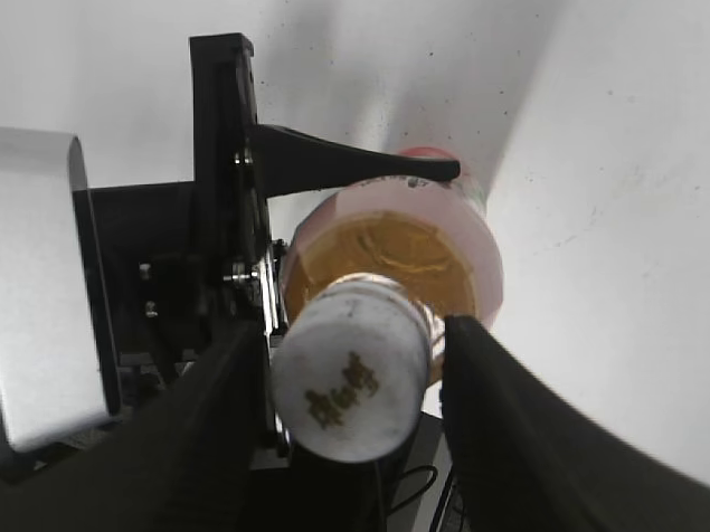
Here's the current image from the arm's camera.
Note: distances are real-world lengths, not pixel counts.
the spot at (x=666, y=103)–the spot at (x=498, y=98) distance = 80 millimeters
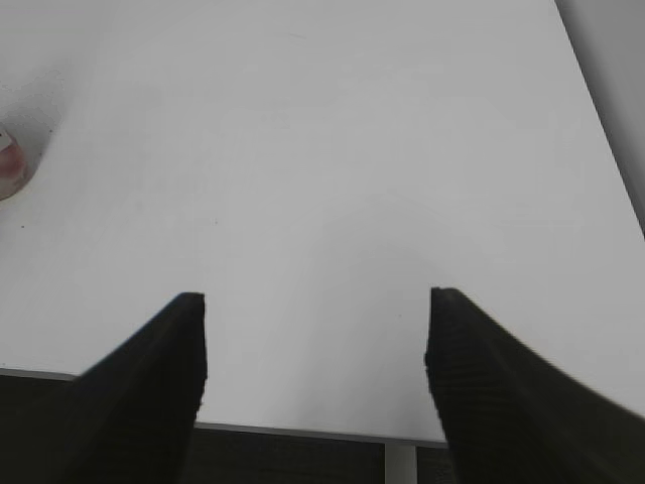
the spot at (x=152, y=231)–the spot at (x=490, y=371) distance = 383 millimeters
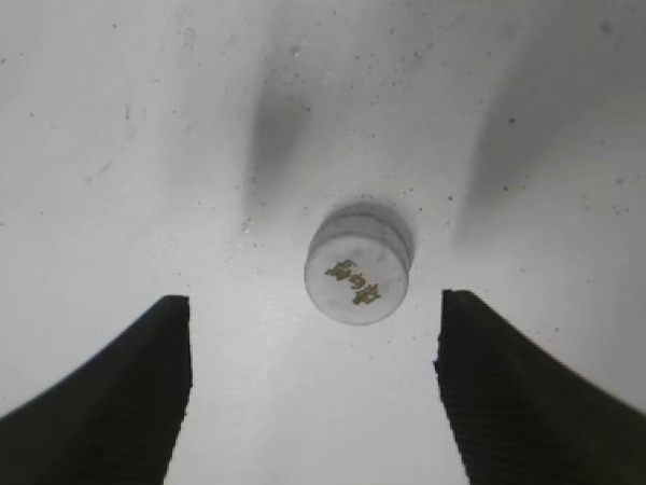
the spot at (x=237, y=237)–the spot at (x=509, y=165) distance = 77 millimeters
